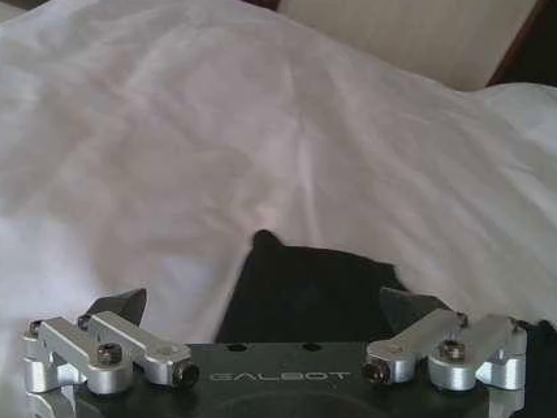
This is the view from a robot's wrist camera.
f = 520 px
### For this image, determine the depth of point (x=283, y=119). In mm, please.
about 631 millimetres

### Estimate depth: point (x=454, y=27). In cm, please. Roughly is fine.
about 327 centimetres

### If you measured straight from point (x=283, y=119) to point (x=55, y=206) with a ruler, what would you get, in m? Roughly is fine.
about 0.36 metres

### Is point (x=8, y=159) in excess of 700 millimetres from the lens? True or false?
false

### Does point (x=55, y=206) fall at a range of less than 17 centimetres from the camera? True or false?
false

